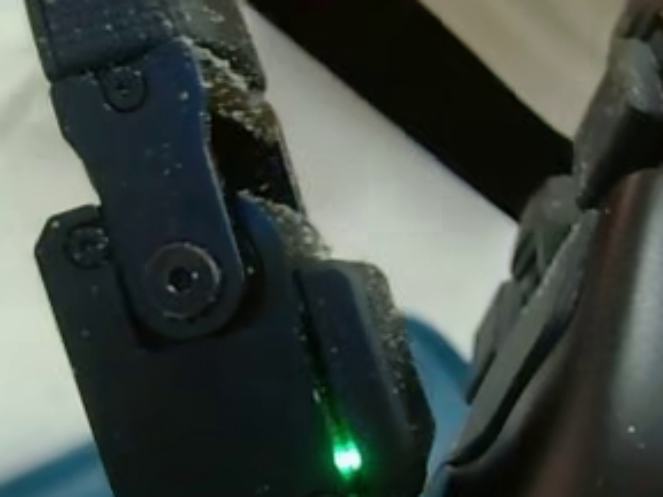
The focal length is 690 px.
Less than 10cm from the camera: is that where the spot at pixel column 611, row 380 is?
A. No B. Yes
B
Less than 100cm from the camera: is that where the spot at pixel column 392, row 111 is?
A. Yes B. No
A
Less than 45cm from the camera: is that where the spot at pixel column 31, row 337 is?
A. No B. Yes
B
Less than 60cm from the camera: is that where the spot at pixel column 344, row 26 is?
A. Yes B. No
A
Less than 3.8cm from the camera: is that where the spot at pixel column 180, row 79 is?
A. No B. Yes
A
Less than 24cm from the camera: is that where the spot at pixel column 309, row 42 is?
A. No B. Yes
A
